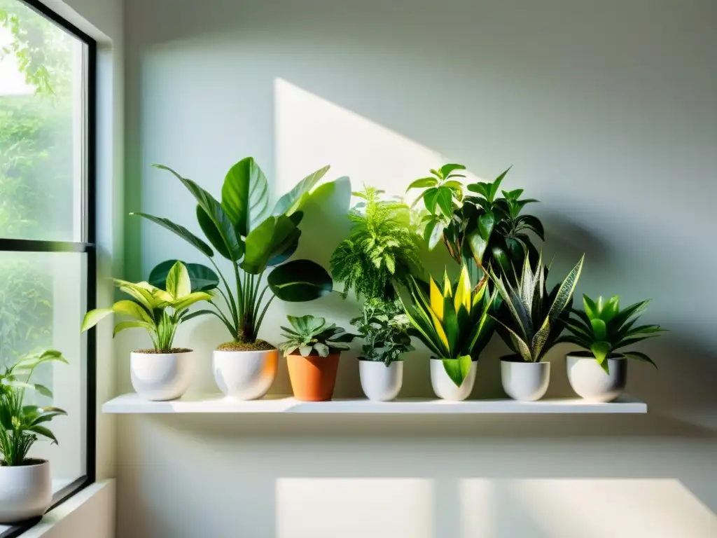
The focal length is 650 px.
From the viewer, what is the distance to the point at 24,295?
6.66 feet

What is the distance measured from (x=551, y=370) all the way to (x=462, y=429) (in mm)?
422

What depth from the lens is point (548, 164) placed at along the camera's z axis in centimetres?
257

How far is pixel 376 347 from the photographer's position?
2363mm

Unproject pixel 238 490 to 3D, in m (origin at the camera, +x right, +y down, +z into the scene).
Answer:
(-0.47, 0.86, 2.54)

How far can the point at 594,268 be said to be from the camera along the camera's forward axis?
101 inches

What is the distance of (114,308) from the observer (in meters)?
2.23

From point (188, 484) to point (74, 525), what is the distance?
18.3 inches

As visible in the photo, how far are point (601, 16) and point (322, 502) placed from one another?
2.20 m

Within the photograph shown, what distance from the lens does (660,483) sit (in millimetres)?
2549

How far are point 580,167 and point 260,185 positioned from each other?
1.25m

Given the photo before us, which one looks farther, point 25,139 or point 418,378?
point 418,378

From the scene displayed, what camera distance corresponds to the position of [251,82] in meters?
2.58

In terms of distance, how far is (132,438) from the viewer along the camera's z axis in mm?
2543

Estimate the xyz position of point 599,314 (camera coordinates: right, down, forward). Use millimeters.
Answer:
(859, 161, 2324)

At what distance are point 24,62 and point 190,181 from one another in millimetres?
614

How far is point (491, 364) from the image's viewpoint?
101 inches

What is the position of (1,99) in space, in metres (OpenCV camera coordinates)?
(-1.05, -0.50, 1.91)

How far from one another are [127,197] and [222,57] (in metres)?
0.67

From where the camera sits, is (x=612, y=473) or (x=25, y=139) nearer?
(x=25, y=139)
